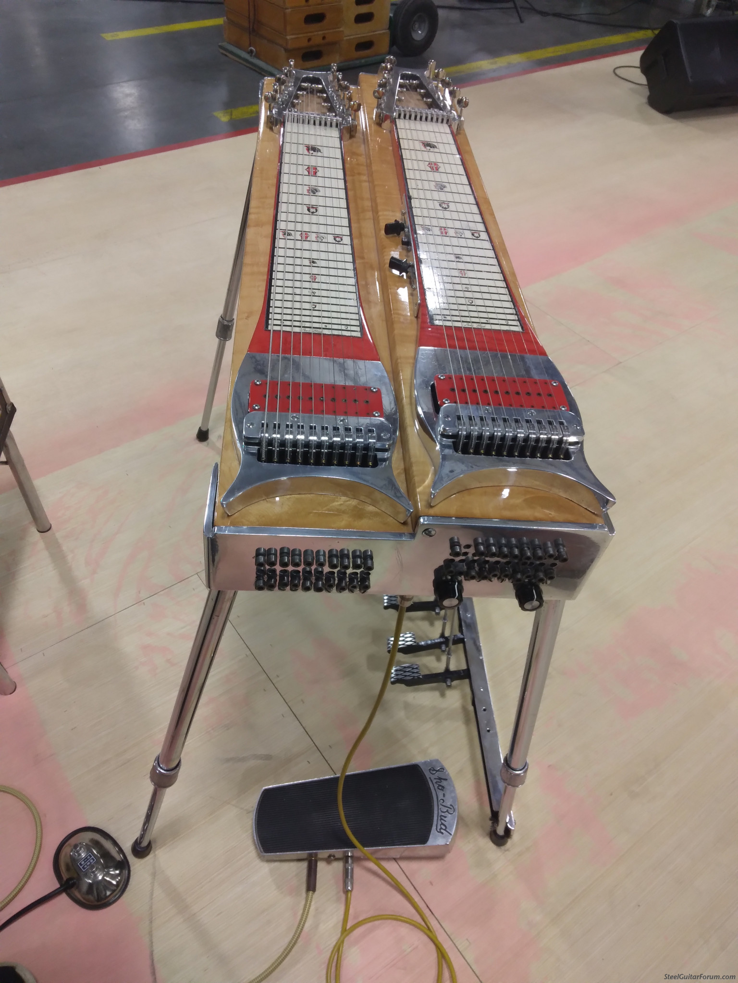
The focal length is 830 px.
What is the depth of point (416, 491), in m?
0.888
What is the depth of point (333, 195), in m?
1.208
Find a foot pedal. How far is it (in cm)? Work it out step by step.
Pixel: (368, 813)
Edges: (254, 825), (455, 805)
Apparent size = sqrt((455 - 254)^2 + (825 - 805)^2) = 202 px
Physical size ≈ 28.1 cm
Distance = focal length * physical size / apparent size = 830 * 28.1 / 202 = 115.5 cm
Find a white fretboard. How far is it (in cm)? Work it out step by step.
Pixel: (312, 235)
Edges: (308, 115), (316, 333)
Apparent size = sqrt((316 - 308)^2 + (333 - 115)^2) = 218 px
Physical size ≈ 29.6 cm
Distance = focal length * physical size / apparent size = 830 * 29.6 / 218 = 112.7 cm
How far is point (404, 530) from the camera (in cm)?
87.5
